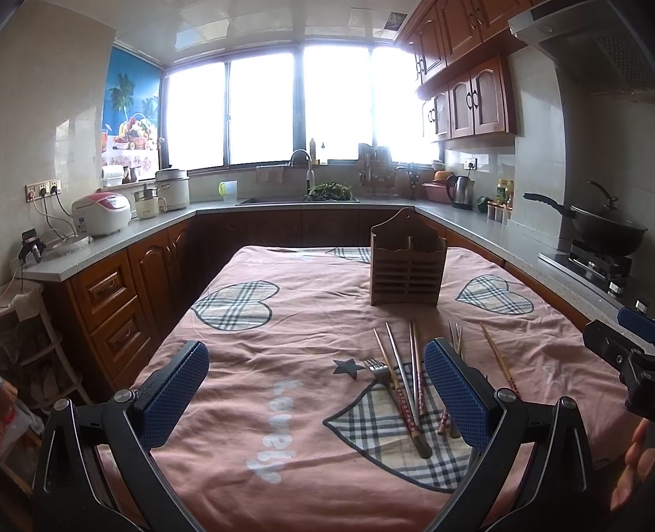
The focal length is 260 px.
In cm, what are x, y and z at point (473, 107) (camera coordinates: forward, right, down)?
(110.0, 83.1, -88.0)

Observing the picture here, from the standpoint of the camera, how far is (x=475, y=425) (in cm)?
6.1

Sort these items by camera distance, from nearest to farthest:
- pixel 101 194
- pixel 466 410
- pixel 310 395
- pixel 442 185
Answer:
pixel 466 410 → pixel 310 395 → pixel 101 194 → pixel 442 185

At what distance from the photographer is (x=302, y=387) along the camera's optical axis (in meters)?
0.305

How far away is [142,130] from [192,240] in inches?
49.66

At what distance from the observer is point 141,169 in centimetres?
172.2

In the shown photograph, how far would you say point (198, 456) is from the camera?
7.38 inches

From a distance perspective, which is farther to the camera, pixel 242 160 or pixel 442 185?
pixel 242 160

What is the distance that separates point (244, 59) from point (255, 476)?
9.105ft

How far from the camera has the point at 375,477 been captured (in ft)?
0.592

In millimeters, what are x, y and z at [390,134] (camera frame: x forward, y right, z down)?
(2100, 581, -1175)

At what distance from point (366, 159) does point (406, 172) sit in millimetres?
328

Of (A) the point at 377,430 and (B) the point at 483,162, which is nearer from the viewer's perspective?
(A) the point at 377,430

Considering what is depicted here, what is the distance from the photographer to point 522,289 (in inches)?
21.11

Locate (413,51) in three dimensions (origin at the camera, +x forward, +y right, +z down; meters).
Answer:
(1.445, 0.700, -1.666)

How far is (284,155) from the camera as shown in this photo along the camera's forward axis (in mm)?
2151

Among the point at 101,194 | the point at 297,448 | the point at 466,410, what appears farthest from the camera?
the point at 101,194

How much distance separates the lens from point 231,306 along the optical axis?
1.614ft

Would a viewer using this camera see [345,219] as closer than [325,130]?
Yes

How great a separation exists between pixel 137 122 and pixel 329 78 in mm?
1745

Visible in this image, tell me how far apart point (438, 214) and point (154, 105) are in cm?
256.4

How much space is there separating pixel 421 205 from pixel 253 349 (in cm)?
149.3

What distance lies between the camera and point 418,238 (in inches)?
20.35
